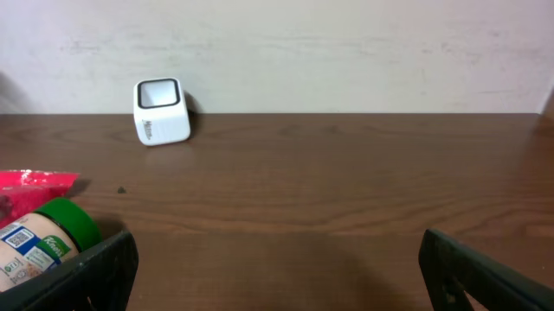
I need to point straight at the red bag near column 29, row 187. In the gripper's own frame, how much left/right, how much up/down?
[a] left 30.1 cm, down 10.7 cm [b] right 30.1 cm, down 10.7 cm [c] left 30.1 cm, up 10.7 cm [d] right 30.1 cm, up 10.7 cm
[a]
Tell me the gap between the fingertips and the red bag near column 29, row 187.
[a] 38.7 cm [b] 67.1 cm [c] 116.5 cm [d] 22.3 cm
[a]
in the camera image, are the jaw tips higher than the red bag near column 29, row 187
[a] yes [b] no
[b]
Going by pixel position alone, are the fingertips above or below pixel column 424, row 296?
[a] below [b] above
[b]
